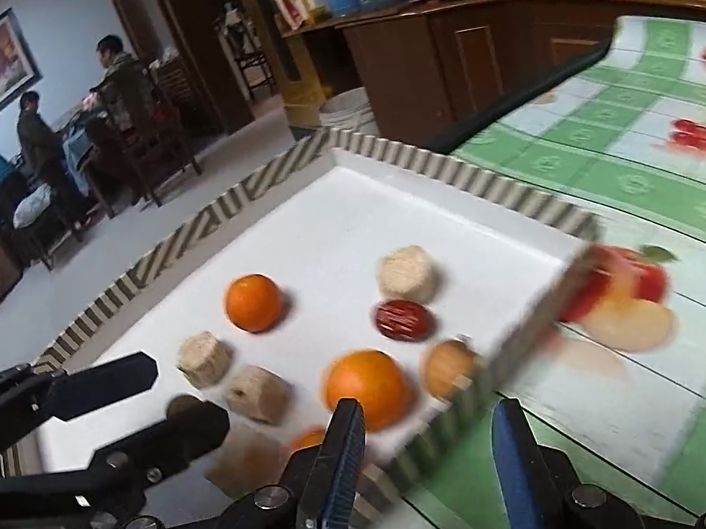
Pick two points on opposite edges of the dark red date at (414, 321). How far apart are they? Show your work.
Actual size ≈ 3.1 cm
Edge pixels: (372, 315), (438, 325)
Size in pixels = √((438 − 372)² + (325 − 315)²) = 67 px
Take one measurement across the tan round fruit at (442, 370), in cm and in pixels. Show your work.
Actual size ≈ 2.5 cm
Edge pixels: (423, 387), (470, 347)
Size in pixels = √((470 − 423)² + (387 − 347)²) = 62 px
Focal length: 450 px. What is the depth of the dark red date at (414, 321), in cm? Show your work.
Depth = focal length × actual size / size in pixels = 450 × 3.1 / 67 = 20.8 cm
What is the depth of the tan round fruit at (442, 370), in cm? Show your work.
Depth = focal length × actual size / size in pixels = 450 × 2.5 / 62 = 18.1 cm
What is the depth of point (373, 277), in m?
0.246
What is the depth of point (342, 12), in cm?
136.0
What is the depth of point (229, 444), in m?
0.191
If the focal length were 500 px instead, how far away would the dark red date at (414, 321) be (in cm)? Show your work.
Depth = focal length × actual size / size in pixels = 500 × 3.1 / 67 = 23.1 cm
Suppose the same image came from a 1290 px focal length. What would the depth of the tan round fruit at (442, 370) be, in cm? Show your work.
Depth = focal length × actual size / size in pixels = 1290 × 2.5 / 62 = 52.0 cm
